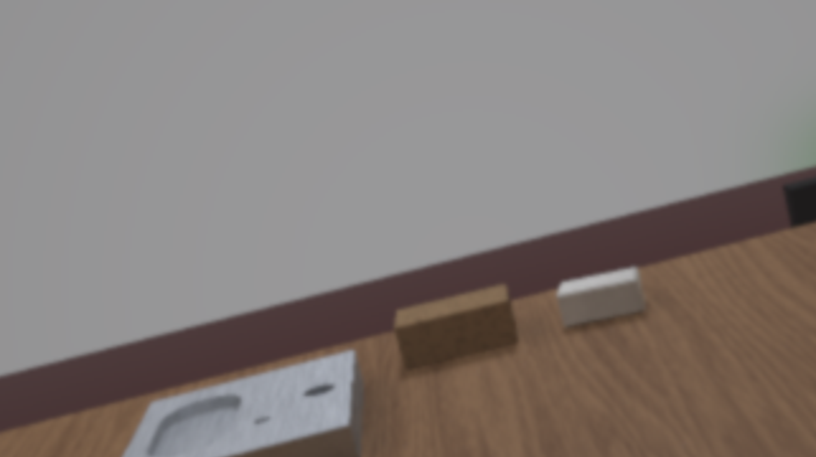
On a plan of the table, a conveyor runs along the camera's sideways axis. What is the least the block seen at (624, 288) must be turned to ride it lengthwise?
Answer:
10 degrees.
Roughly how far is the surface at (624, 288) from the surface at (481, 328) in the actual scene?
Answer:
8cm.
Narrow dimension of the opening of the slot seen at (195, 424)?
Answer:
5cm.
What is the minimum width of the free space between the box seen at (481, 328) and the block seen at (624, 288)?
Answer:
3cm.
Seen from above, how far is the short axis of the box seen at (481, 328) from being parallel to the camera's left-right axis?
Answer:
85 degrees.
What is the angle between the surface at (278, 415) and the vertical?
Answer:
89 degrees.
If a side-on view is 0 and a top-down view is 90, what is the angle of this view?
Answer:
10 degrees.
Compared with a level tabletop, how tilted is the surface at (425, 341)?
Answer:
90 degrees.
